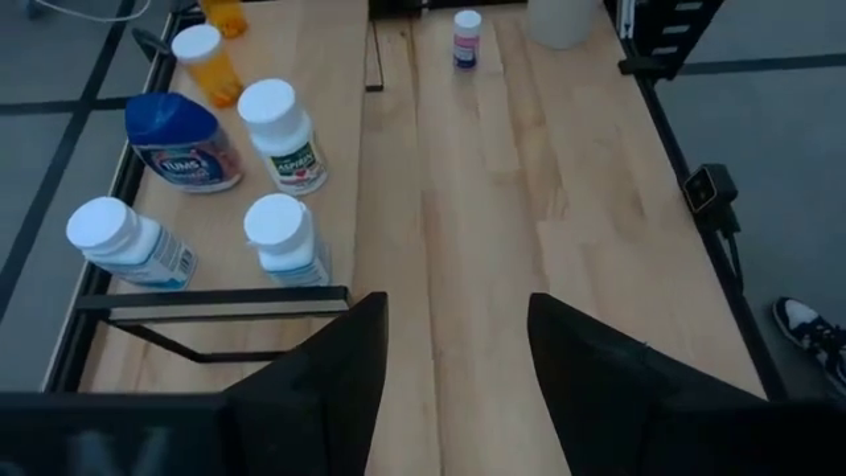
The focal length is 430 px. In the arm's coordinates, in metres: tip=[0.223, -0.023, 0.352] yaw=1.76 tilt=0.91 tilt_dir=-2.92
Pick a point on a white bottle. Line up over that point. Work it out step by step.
White bottle: at (122, 239)
Spot straight below the gripper: (453, 459)
Gap right in the image: about -0.222 m
Gap up in the image: about 0.111 m
Image right, in the arm's axes = (cos(yaw), sin(yaw)) = (cos(1.76), sin(1.76)) = (-0.188, 0.982)
Image up, in the arm's axes = (-sin(yaw), cos(yaw)) = (-0.982, -0.188)
Move = gap right * image right + gap up * image up = -0.222 * (-0.188, 0.982) + 0.111 * (-0.982, -0.188) = (-0.067, -0.239) m
New position = tip + move = (0.223, -0.023) + (-0.067, -0.239) = (0.156, -0.262) m
Length of the move = sqrt((-0.067)^2 + (-0.239)^2) = 0.248 m
Lined up before the move (within 0.02 m)? 0.248 >= 0.02, so no
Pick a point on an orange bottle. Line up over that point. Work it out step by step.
Orange bottle: at (198, 50)
Spot straight below the gripper: (453, 459)
Gap right in the image: about -0.223 m
Gap up in the image: about 0.309 m
Image right, in the arm's axes = (cos(yaw), sin(yaw)) = (cos(1.76), sin(1.76)) = (-0.188, 0.982)
Image up, in the arm's axes = (-sin(yaw), cos(yaw)) = (-0.982, -0.188)
Move = gap right * image right + gap up * image up = -0.223 * (-0.188, 0.982) + 0.309 * (-0.982, -0.188) = (-0.262, -0.277) m
New position = tip + move = (0.223, -0.023) + (-0.262, -0.277) = (-0.039, -0.300) m
Length of the move = sqrt((-0.262)^2 + (-0.277)^2) = 0.381 m
Lined up before the move (within 0.02 m)? 0.381 >= 0.02, so no
